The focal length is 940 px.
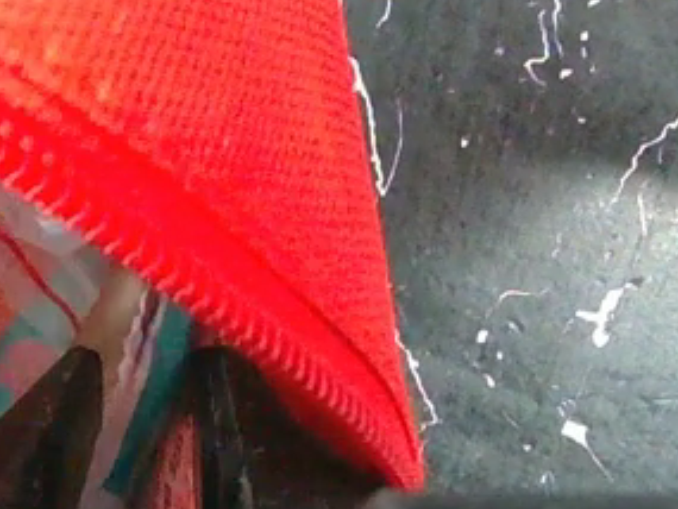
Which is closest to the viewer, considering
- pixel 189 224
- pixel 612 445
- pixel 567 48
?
pixel 189 224

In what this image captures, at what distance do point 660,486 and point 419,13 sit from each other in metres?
0.134

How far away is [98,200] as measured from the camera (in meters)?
0.067

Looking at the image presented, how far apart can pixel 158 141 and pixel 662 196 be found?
17.6 centimetres

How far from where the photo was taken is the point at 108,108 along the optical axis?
0.224 feet

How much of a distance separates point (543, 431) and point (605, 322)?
37mm

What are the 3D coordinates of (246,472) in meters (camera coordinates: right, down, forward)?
(-0.009, 0.021, 0.092)

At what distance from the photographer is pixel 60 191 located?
66 millimetres

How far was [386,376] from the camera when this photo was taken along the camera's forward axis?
92 millimetres

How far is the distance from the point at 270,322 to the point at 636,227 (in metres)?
0.169

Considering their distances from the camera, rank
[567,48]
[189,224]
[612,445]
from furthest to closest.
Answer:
[612,445] → [567,48] → [189,224]

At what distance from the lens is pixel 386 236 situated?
0.847ft

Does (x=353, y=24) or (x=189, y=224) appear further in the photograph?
(x=353, y=24)

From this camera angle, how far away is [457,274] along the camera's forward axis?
253mm

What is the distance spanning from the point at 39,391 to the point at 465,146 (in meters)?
0.150

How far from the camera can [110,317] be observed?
135mm

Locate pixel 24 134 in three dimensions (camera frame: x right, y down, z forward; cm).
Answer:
(-2.2, -0.8, 6.3)

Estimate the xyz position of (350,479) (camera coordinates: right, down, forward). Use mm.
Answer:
(1, 22, 91)

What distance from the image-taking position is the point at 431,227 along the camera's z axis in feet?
0.825

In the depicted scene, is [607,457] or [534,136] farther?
[607,457]

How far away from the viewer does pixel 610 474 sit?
0.840ft
